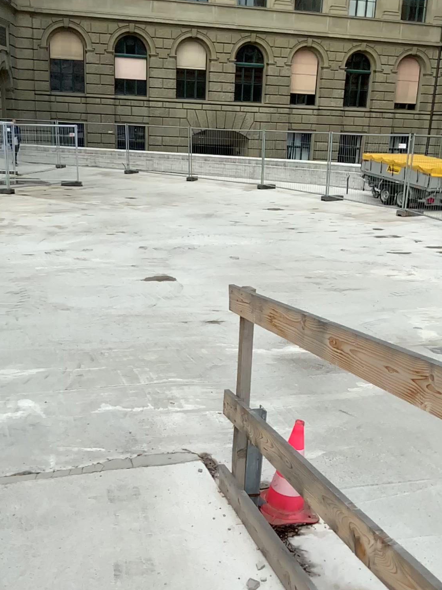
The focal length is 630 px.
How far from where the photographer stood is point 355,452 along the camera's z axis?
3710mm

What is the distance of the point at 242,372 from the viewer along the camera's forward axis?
303cm

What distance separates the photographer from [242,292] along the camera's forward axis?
283 cm

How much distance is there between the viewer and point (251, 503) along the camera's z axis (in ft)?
9.97

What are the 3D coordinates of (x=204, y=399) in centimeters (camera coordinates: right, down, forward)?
(-12, 74, 439)

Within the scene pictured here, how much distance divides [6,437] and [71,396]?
0.70 meters

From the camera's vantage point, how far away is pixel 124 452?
3573 millimetres

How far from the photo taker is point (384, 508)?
3.20 meters

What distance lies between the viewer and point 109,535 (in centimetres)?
270

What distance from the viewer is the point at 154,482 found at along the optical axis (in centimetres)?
321

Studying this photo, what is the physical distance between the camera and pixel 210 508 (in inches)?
116

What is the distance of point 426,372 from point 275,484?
186cm

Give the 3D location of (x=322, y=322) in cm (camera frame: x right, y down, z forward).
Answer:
(33, 9, 203)

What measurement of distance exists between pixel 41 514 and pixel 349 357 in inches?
70.6

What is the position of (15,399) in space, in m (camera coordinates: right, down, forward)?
(-1.41, 0.72, 4.29)
